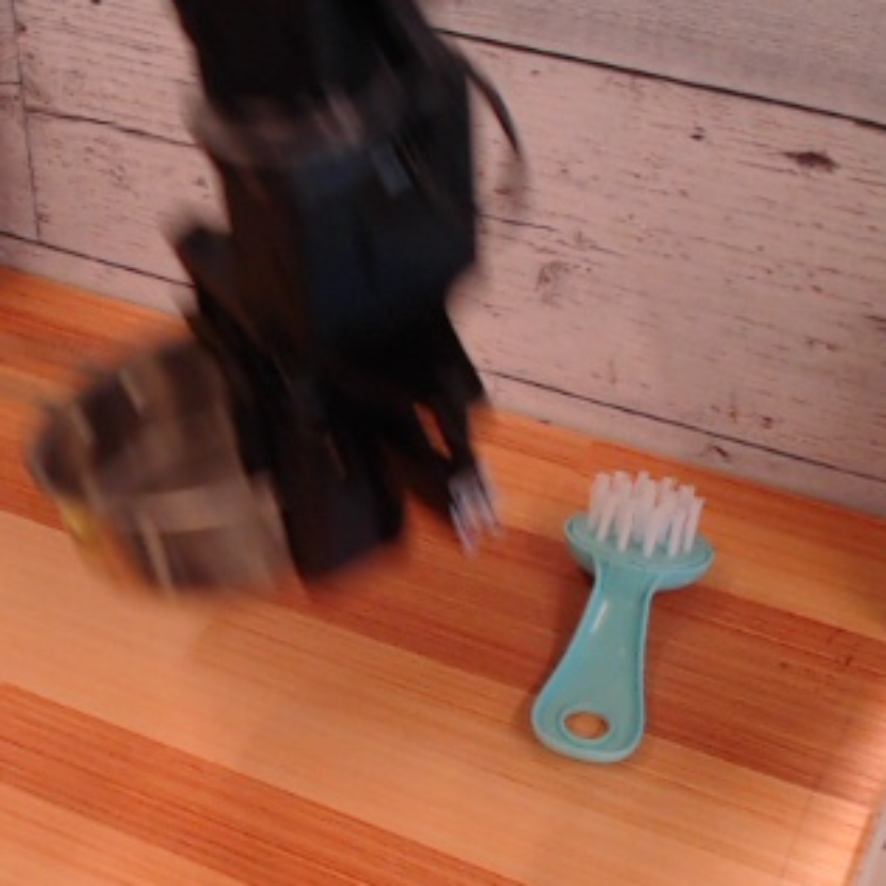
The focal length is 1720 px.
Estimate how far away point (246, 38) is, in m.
0.312
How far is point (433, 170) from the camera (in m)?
0.340
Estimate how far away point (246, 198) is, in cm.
33.9
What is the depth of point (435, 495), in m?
0.342
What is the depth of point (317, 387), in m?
0.365
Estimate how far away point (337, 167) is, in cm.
32.6
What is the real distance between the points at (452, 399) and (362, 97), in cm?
5.9
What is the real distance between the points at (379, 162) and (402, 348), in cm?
3.6
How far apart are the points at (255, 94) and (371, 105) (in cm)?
2.2
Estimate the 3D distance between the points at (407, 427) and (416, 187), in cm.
4.7
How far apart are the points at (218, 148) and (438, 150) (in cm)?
4.6
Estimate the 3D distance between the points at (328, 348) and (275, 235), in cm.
2.5
